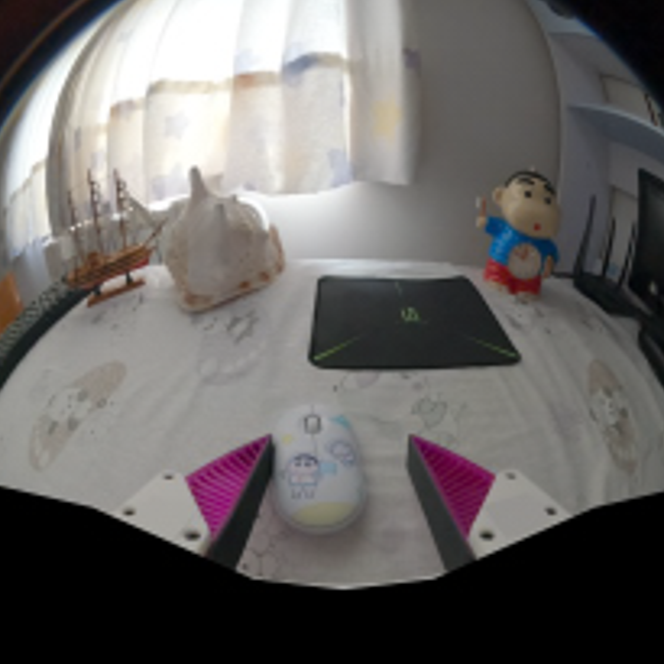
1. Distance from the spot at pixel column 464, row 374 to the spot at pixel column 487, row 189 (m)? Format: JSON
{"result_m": 0.619}
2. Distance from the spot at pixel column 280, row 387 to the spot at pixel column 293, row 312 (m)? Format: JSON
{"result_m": 0.127}
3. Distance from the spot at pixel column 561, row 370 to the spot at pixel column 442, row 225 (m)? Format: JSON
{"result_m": 0.546}
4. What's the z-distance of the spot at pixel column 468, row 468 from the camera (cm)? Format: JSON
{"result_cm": 10.7}
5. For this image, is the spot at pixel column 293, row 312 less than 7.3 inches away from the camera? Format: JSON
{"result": false}
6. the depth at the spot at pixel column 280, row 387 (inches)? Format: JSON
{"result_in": 10.1}
